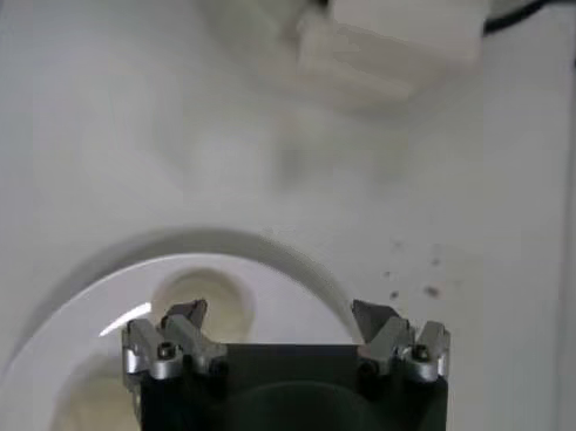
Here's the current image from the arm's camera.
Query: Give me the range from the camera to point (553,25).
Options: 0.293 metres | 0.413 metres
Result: 0.413 metres
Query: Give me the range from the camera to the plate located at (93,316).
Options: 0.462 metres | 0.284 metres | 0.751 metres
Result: 0.284 metres
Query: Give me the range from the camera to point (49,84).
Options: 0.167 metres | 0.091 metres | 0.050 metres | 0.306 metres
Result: 0.306 metres
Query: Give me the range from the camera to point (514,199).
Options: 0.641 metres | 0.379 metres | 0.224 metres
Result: 0.379 metres
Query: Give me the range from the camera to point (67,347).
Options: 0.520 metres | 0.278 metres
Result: 0.278 metres
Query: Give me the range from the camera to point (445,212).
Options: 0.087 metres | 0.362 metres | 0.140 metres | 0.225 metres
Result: 0.362 metres
